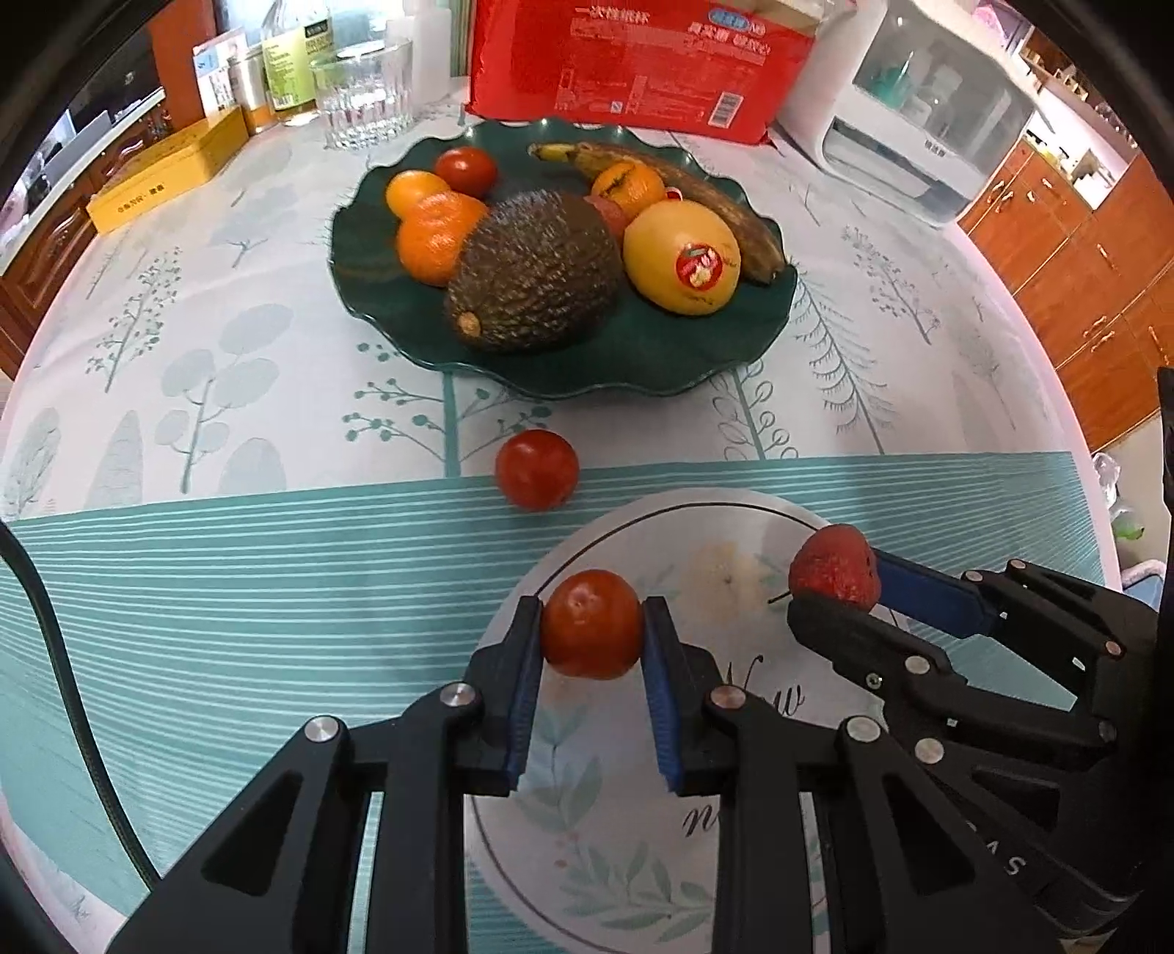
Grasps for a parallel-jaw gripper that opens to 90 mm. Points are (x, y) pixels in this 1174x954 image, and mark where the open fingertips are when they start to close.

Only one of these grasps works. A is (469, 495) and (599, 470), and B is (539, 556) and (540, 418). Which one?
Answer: A

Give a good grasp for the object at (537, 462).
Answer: [[467, 473], [602, 490]]

